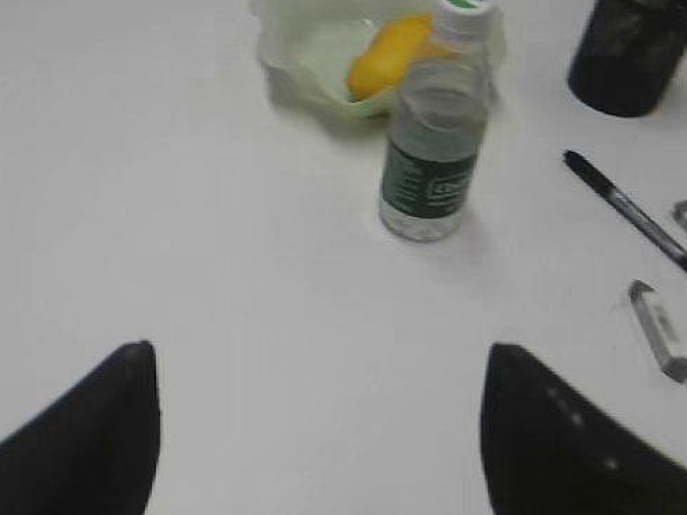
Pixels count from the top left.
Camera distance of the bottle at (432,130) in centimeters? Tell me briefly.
The bottle at (432,130) has a depth from the camera of 39.7 centimeters.
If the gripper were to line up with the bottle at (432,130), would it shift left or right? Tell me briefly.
In this image, the bottle at (432,130) sits on the gripper's right.
